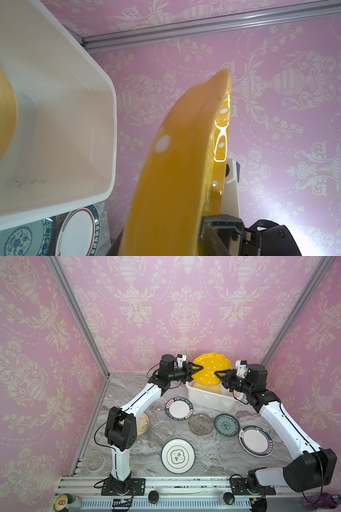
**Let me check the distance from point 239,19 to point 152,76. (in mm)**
325 mm

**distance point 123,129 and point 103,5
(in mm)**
365 mm

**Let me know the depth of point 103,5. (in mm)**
456 mm

